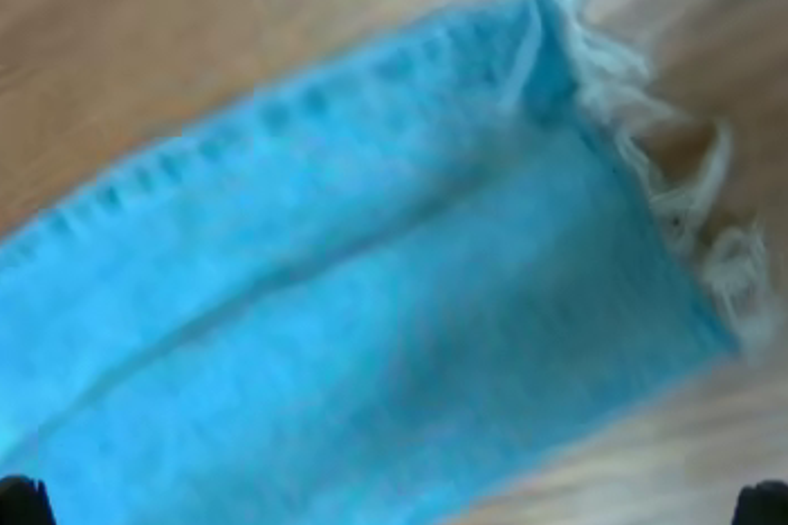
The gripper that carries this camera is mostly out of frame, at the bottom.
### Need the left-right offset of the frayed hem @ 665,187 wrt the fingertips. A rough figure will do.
right 8 centimeters

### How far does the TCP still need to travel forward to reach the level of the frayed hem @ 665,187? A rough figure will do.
13 centimeters

